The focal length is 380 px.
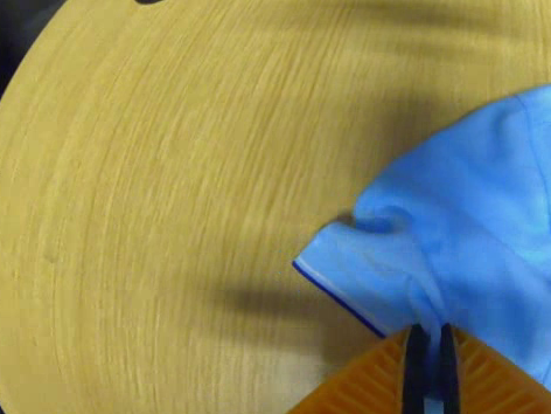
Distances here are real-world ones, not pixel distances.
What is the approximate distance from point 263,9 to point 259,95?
68 millimetres

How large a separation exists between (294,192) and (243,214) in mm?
26

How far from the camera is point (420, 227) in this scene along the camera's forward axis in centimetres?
14.1

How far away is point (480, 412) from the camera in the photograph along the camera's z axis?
0.078m

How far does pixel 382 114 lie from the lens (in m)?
0.158

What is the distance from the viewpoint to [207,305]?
0.164 m

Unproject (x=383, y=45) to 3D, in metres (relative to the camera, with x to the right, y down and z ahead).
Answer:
(0.049, -0.092, 0.166)

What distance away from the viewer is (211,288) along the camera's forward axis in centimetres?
16.5

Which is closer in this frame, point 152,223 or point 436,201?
point 436,201

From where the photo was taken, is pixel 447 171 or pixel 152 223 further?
pixel 152 223

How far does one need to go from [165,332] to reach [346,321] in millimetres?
89

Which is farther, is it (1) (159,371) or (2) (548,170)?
(1) (159,371)

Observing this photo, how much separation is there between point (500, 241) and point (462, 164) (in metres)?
0.040

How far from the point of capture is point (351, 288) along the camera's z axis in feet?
0.471

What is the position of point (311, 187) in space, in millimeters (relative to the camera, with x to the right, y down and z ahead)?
(15, -9, 160)

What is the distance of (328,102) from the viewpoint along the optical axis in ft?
0.546

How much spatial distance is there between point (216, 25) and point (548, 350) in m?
0.255

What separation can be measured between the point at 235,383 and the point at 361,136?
0.139 metres

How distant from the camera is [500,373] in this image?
0.305ft

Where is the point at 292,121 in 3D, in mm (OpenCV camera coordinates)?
(7, -44, 169)

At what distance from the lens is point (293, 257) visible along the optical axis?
6.15 inches
